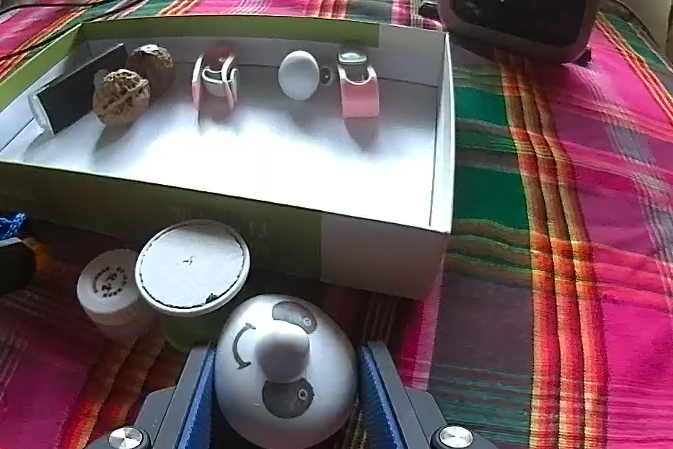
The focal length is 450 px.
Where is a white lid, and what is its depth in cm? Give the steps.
Pixel: (193, 267)
Endpoints: (136, 282), (249, 254)
Span in the image = √((249 - 136)² + (282 - 254)²) = 116 px
True span ≈ 3.4 cm
Distance = focal length · true span / span in the image = 450 · 3.4 / 116 = 13.2 cm
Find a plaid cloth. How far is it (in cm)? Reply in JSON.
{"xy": [618, 306], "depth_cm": 13.8}
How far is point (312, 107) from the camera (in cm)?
22.3
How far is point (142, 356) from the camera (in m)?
0.14
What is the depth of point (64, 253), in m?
0.17
